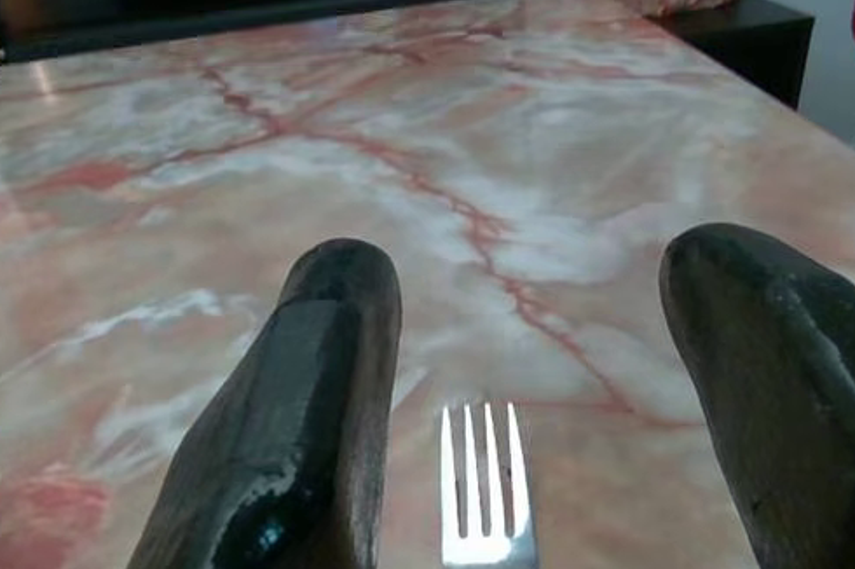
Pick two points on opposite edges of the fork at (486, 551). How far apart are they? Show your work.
Actual size ≈ 2.3 cm
Edges: (442, 552), (536, 550)
Apparent size = √((536 − 442)² + (552 − 550)²) = 94 px
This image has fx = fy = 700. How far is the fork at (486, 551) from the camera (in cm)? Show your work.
Distance from the camera = focal length × actual size / apparent size = 700 × 2.3 / 94 = 17.1 cm
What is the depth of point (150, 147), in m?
0.46
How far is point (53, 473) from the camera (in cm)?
22.0
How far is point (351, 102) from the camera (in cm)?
49.5
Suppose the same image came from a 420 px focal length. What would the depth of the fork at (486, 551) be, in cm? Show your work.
Distance from the camera = focal length × actual size / apparent size = 420 × 2.3 / 94 = 10.3 cm
